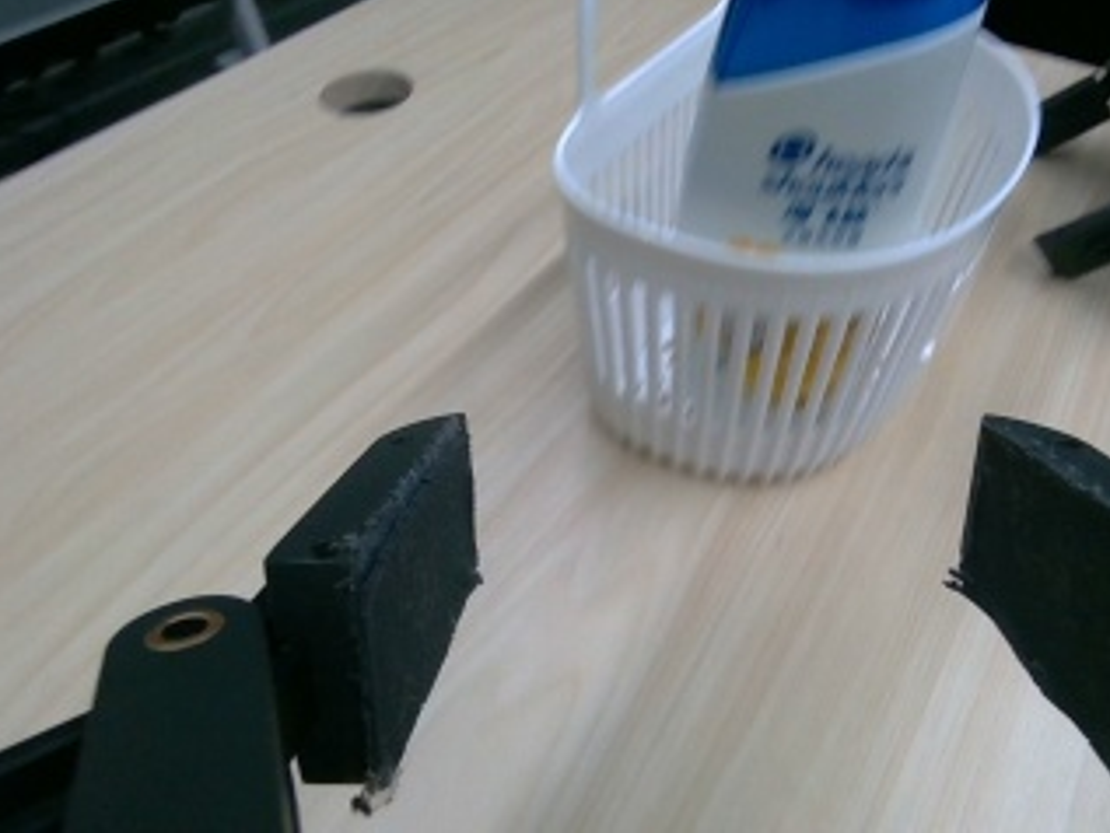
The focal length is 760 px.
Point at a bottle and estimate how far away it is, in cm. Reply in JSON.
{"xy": [838, 64], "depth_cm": 15.3}
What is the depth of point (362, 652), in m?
0.07
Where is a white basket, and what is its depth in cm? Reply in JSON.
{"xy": [754, 355], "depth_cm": 20.3}
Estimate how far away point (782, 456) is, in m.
0.24
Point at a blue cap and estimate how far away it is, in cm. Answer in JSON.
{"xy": [786, 29], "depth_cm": 15.2}
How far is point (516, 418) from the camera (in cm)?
27.2
